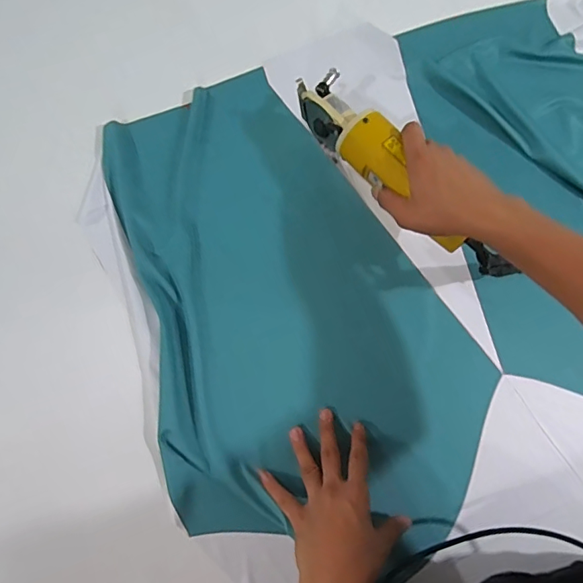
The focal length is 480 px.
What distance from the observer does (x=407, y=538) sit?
495 mm

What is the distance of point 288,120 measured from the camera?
591 millimetres

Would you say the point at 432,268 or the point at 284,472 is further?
the point at 432,268

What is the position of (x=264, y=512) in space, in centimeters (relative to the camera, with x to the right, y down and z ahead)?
(-2.8, 22.8, 49.4)

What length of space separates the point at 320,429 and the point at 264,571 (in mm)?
154

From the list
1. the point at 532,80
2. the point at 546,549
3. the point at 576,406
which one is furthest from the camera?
the point at 532,80

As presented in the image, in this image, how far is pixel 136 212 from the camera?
1.806 ft

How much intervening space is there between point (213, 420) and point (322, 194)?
11.39 inches

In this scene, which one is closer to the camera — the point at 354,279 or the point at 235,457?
the point at 235,457

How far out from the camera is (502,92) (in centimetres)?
61.0

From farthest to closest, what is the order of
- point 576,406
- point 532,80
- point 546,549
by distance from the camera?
point 532,80 → point 576,406 → point 546,549

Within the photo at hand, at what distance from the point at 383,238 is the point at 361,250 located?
0.03 meters

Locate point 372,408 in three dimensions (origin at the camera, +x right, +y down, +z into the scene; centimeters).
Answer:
(9.1, 13.1, 53.6)

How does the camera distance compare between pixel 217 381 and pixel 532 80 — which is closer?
pixel 217 381

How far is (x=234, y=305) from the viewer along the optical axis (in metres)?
0.55

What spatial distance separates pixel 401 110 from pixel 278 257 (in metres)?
0.25

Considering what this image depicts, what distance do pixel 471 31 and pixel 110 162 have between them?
494 mm

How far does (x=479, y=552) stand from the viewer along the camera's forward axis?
0.51 metres

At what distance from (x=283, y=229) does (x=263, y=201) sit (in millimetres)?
42

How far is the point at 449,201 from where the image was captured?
0.44m

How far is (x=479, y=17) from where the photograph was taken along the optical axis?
64.1 cm

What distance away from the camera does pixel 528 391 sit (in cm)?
54.4

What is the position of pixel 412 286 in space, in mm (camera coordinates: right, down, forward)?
(142, -6, 563)
